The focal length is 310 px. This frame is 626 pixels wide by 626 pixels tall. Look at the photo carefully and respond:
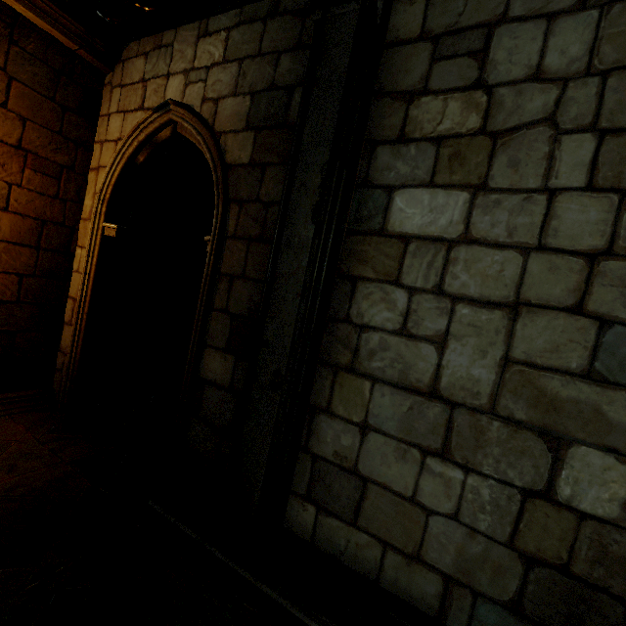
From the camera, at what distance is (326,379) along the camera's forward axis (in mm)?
2547

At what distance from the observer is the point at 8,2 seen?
3275 mm

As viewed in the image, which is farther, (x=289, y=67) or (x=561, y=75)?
(x=289, y=67)

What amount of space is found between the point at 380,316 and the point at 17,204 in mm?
4392

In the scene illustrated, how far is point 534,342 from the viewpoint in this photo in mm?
1925

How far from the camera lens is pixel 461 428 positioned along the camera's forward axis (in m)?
2.09

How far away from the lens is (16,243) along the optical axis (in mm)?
3736

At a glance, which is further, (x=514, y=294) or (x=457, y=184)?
(x=457, y=184)

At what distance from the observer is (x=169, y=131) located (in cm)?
370

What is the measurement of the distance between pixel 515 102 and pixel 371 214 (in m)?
1.13

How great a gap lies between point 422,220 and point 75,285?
4.49 meters

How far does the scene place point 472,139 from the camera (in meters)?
2.14

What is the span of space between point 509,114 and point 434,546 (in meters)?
2.91

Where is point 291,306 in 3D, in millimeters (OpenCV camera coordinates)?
(-167, -51, 2486)

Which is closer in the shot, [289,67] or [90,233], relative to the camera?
[289,67]

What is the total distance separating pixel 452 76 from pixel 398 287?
5.02 feet

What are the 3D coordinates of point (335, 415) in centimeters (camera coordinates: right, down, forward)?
(18, 81, 249)

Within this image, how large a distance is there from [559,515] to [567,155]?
7.08ft

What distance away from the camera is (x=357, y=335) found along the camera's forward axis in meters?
2.46

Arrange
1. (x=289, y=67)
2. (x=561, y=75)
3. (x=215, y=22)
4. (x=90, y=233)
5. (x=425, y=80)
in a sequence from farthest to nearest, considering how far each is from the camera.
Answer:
1. (x=90, y=233)
2. (x=215, y=22)
3. (x=289, y=67)
4. (x=425, y=80)
5. (x=561, y=75)

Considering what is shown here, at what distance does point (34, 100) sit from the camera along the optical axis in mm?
3633

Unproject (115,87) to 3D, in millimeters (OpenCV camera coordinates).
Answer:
(-2563, -2932, 4070)

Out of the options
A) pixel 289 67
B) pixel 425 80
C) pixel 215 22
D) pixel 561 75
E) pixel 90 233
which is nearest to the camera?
pixel 561 75
